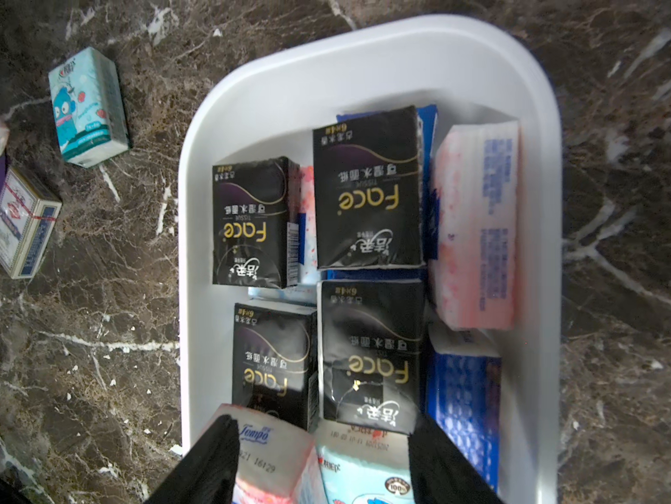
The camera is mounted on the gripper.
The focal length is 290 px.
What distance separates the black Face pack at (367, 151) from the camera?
Approx. 0.123 meters.
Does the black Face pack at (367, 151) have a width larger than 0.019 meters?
Yes.
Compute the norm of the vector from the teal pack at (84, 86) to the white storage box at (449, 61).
Approx. 0.274 meters.
